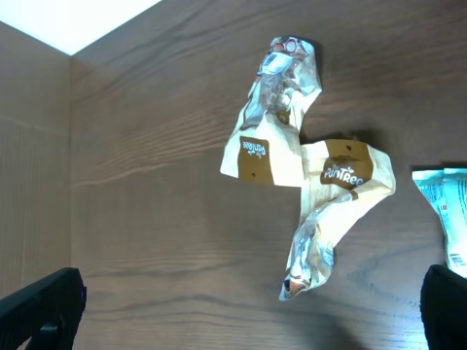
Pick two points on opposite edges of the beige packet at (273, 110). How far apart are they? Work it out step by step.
Physical size ≈ 22.0 cm
Edges: (259, 182), (289, 36)
Size in the image = √((289 − 259)² + (182 − 36)²) = 149 px
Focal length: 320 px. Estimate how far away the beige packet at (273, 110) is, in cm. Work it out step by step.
Depth = focal length × physical size ÷ size in the image = 320 × 22.0 ÷ 149 = 47.2 cm
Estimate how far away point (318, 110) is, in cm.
45.0
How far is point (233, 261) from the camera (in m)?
0.488
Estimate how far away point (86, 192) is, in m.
0.691
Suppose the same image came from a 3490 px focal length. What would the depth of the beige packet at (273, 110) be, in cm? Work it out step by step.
Depth = focal length × physical size ÷ size in the image = 3490 × 22.0 ÷ 149 = 515.3 cm
